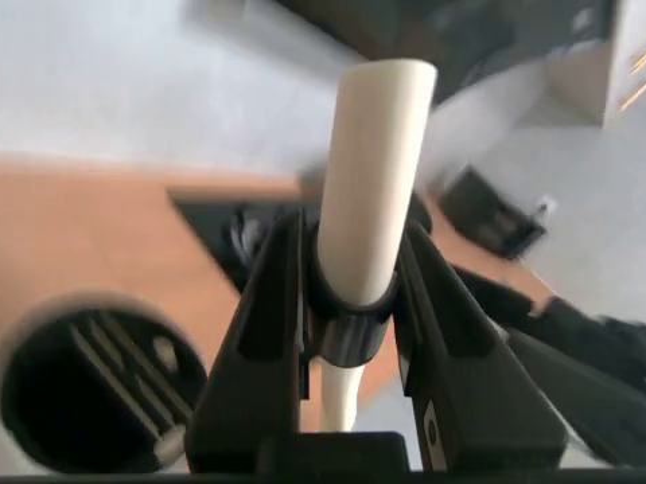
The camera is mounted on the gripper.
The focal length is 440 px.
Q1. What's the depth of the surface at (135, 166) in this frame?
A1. 86.1 cm

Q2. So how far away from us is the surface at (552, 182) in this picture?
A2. 193.5 cm

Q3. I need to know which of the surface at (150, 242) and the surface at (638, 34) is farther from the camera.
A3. the surface at (638, 34)

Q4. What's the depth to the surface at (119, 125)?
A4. 78.4 cm

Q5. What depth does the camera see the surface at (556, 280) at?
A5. 194.2 cm

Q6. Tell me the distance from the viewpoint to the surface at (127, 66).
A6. 70.0 cm

